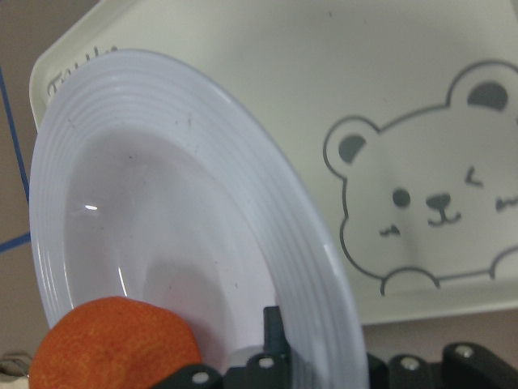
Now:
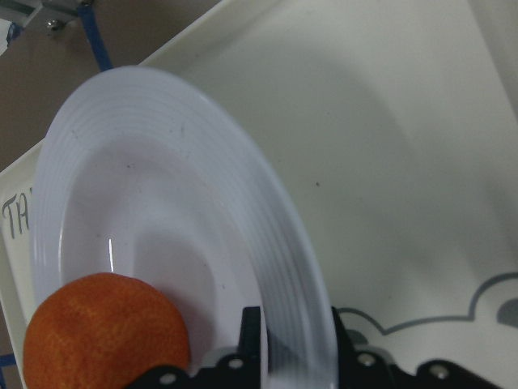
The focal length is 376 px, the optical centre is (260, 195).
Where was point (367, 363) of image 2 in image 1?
on the gripper
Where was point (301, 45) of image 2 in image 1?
out of view
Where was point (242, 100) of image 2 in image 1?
out of view
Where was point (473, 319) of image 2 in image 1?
[448, 108]
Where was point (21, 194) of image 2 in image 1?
[67, 71]
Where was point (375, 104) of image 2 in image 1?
out of view
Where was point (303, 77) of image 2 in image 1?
out of view
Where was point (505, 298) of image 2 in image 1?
[474, 86]
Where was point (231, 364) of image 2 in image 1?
on the gripper
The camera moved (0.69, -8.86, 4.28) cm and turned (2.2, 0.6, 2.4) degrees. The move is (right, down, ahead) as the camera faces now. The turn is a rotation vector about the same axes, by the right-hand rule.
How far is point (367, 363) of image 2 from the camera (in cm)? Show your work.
Same point in image 1: it moves with the camera, so can't triangulate
Depth ~ 11.1 cm
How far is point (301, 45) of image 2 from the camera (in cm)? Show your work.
Same point in image 1: out of view, so can't triangulate
Depth ~ 17.1 cm
